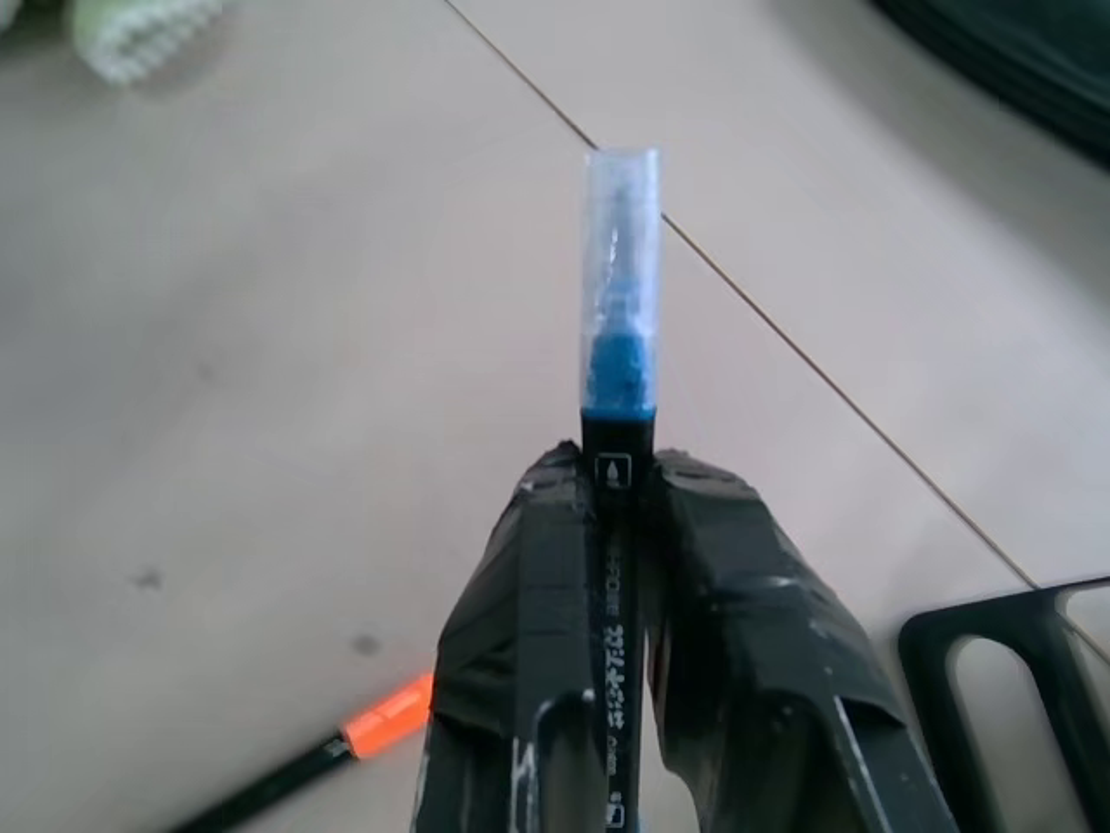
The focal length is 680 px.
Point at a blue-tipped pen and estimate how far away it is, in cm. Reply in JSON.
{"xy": [618, 294], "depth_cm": 9.1}
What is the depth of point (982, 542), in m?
0.184
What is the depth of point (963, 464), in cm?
19.2
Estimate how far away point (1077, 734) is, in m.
0.143
